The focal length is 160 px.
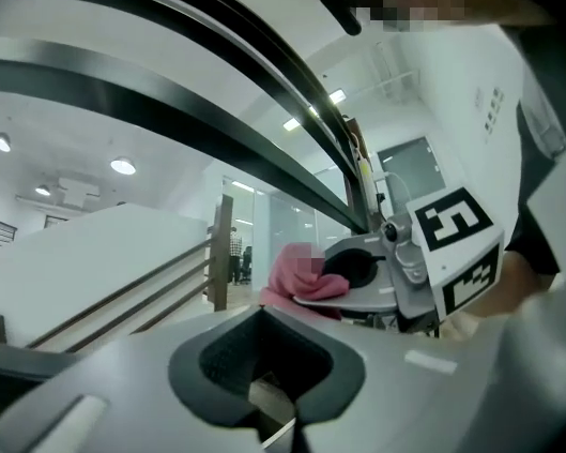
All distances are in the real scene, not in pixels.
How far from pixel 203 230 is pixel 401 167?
2875 millimetres

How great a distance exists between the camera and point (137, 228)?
0.99 meters

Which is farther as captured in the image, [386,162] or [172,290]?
[386,162]

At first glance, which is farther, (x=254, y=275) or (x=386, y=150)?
(x=254, y=275)

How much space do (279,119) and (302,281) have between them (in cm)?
341.0

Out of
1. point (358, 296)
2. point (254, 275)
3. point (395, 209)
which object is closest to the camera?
point (358, 296)

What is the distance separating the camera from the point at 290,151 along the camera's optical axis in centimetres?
357.7

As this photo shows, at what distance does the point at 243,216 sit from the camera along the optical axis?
341.4cm

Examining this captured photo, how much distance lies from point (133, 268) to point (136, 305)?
292mm

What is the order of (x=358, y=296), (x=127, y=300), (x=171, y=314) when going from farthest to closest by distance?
(x=171, y=314)
(x=127, y=300)
(x=358, y=296)

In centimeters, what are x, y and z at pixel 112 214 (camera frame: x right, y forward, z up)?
(-130.1, 84.7, 9.9)

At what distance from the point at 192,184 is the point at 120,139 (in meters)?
2.36

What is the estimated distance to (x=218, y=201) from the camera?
159.8cm

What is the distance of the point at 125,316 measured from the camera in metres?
0.75

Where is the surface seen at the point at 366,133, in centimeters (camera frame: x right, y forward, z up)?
(151.3, 253.9, 163.7)

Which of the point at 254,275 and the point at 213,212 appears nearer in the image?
the point at 213,212

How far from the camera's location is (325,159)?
118.15 inches

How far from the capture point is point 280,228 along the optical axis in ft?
11.40

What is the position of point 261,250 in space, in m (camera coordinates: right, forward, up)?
(-0.449, 3.367, -0.501)

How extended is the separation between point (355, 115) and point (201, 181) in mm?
3191

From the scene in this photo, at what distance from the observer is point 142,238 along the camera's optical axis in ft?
3.30

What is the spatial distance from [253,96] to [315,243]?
2406 mm

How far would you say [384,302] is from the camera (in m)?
0.12
